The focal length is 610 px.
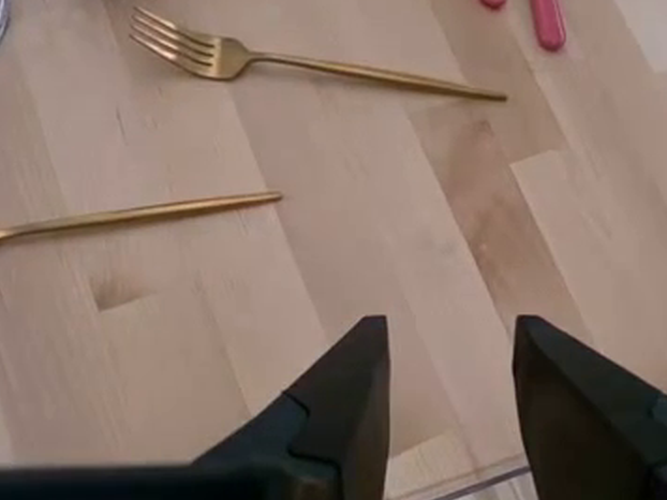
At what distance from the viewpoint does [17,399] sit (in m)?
0.28

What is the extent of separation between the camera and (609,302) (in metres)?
0.34

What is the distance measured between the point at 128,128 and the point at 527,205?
0.22 m

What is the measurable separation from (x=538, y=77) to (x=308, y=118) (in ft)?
0.51

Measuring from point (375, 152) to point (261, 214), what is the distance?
75mm

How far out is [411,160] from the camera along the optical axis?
0.35 meters

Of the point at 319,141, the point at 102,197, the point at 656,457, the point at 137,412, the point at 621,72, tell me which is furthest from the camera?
the point at 621,72

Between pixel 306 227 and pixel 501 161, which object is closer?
pixel 306 227

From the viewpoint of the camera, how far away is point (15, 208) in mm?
304

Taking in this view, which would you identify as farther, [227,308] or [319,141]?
[319,141]

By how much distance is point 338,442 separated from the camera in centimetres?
6.3

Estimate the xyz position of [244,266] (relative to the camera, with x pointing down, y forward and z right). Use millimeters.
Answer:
(8, 312, -44)

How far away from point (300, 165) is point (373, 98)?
0.06 m

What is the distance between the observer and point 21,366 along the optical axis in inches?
11.13

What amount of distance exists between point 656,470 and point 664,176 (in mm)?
370

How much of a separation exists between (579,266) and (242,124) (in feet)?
0.68

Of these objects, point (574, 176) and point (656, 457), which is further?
point (574, 176)

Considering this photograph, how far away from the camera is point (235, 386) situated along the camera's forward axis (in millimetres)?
293

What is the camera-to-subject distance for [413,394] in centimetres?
30.5

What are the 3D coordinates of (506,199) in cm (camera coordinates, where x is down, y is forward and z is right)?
(-3.0, 34.8, 10.2)

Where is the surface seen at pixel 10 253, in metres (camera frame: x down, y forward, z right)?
(0.002, 0.297, -0.148)

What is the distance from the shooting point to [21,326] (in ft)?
0.94

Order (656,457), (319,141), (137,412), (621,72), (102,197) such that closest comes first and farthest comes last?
(656,457), (137,412), (102,197), (319,141), (621,72)
